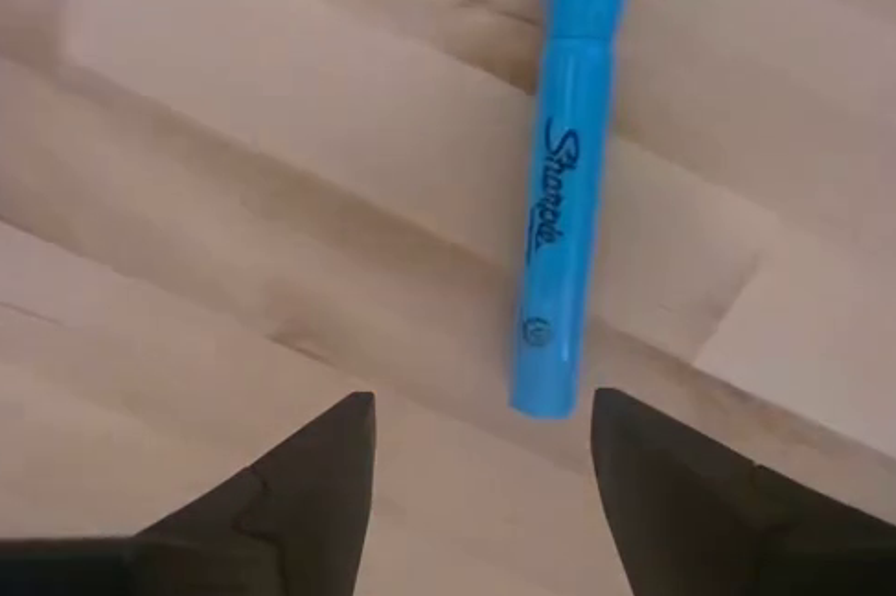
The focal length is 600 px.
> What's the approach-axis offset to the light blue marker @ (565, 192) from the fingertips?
about 42 mm
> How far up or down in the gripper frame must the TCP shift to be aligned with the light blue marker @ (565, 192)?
up by 34 mm
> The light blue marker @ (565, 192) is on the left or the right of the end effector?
right
